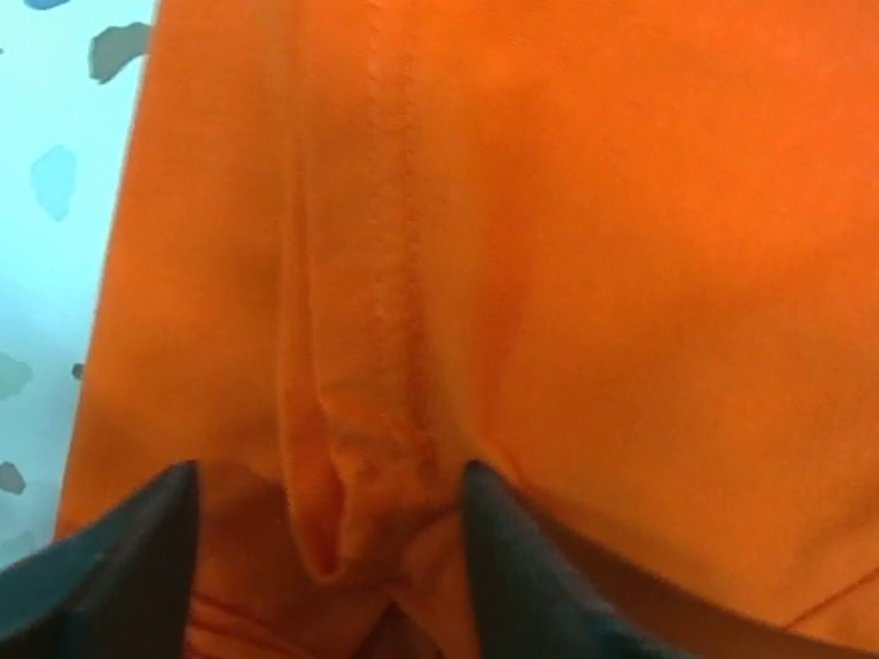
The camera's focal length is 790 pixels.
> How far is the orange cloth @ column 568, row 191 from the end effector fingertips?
6.7 cm
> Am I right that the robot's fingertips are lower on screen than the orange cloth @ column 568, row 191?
yes
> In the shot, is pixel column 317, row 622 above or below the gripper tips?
below
